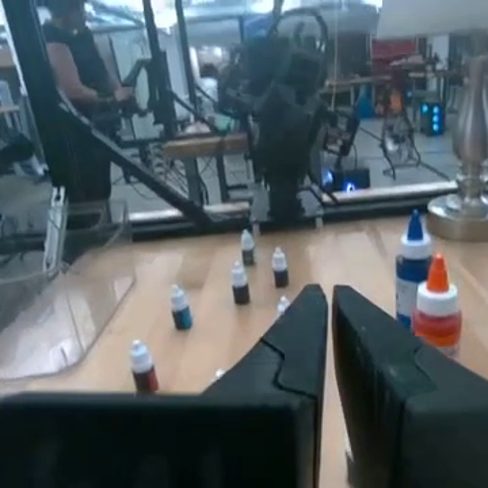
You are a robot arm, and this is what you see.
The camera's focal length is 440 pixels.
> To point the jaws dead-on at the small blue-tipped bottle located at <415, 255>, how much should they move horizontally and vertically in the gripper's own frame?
Shift 10.8 centimeters right and 9.7 centimeters down.
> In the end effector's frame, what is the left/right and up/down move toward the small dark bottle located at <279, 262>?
Go 1.7 centimeters left and 15.9 centimeters down.
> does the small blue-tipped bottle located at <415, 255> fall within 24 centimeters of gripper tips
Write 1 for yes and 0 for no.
0
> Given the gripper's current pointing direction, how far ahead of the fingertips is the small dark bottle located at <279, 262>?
40.3 centimeters forward.
